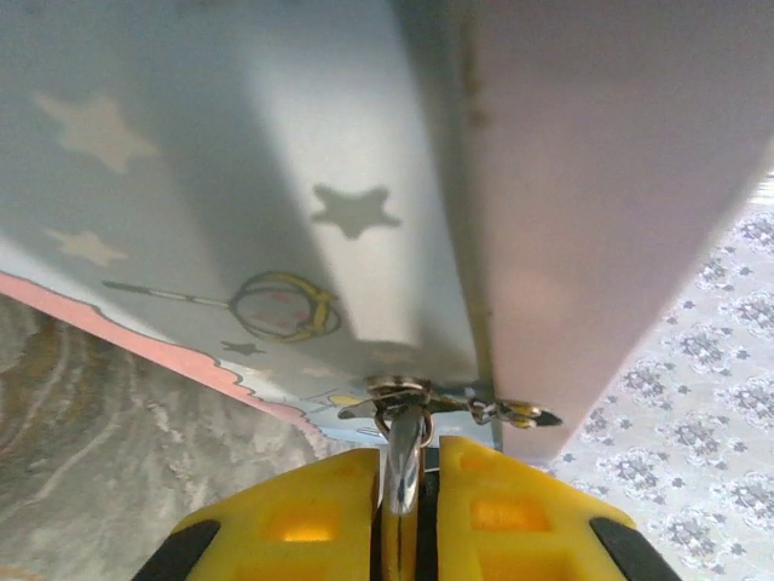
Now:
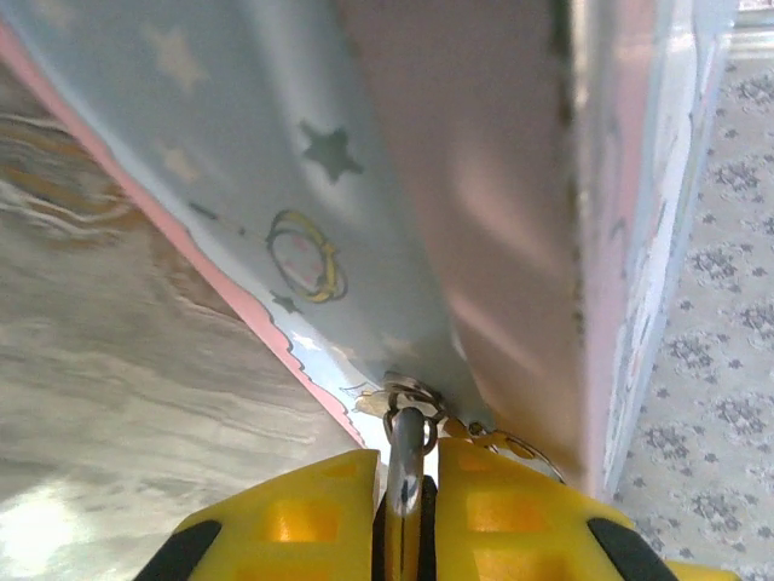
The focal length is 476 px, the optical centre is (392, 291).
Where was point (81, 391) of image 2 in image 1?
out of view
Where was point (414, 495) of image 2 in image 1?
moved
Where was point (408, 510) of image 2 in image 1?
moved
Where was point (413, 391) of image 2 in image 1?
moved
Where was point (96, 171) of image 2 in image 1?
out of view
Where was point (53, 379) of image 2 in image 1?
out of view
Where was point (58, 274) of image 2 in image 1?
out of view
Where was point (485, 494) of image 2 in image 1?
on the gripper
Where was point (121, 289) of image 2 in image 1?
out of view
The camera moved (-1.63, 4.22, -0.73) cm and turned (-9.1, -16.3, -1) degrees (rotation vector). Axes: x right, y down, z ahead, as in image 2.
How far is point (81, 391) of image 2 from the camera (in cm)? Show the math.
In image 1: out of view, so can't triangulate
Estimated depth ≈ 8.1 cm
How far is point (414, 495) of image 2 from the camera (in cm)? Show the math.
In image 1: it moved, so can't triangulate
Estimated depth ≈ 7.4 cm
